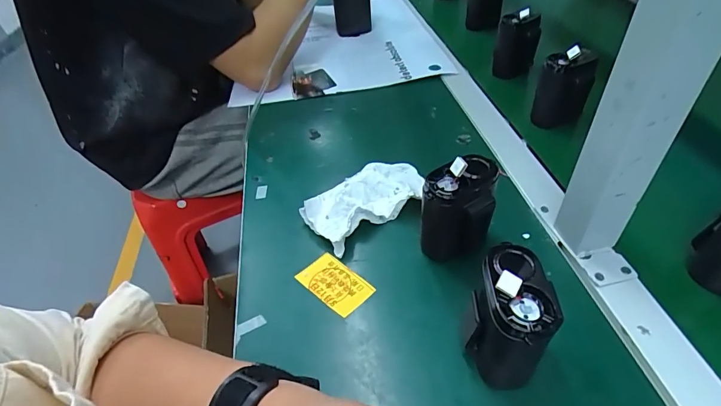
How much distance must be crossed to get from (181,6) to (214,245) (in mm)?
959

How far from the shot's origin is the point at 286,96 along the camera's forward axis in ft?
2.04

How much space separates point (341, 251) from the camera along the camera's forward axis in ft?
1.25

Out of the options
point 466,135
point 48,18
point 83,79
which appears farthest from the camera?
point 83,79

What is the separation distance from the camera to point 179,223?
898 millimetres

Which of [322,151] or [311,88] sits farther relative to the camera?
[311,88]

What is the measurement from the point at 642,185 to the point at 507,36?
0.35m

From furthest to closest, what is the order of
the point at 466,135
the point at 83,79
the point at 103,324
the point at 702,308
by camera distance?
1. the point at 83,79
2. the point at 466,135
3. the point at 702,308
4. the point at 103,324

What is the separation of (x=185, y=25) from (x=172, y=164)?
296mm

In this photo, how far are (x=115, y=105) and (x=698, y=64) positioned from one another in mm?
781

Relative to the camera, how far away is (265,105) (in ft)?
2.02

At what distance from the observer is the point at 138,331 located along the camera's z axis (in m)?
0.31

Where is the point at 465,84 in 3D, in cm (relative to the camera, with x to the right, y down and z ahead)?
(16.6, -18.6, 63.4)

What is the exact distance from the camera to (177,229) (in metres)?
0.90

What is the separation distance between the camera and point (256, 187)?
46.5cm

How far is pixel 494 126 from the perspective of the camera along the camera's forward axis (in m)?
0.72

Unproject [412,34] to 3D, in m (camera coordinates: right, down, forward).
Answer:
(0.103, -0.332, 0.792)

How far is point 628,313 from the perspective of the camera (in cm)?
31.7

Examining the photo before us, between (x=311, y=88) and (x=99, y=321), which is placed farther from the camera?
(x=311, y=88)

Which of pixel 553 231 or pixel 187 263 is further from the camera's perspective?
pixel 187 263

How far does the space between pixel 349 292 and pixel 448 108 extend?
31.1 cm

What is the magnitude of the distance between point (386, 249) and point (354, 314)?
0.253 ft

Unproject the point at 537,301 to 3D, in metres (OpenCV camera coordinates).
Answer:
(0.108, 0.060, 0.244)
